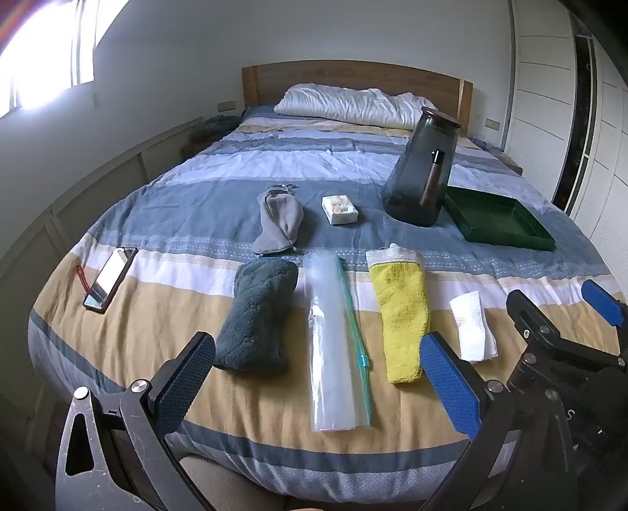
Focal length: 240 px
If the white paper tissue's image x-coordinate (increasing rightward) were mistakenly reported using the grey pouch's, would the value be too small or too large?
Answer:
Too small.
Measuring distance in pixels from the image's bottom edge, which of the grey pouch or the white paper tissue is farther?
Answer:
The grey pouch.
Consider two claims. First: the white paper tissue is farther from the lens than the grey pouch. Second: the grey pouch is farther from the lens than the white paper tissue. Which one is wrong, the first claim or the second claim?
Answer:
The first claim.
If the photo were cut vertically halfway between the grey pouch and the white paper tissue, would the white paper tissue be on the left or right piece?
Answer:
Right.
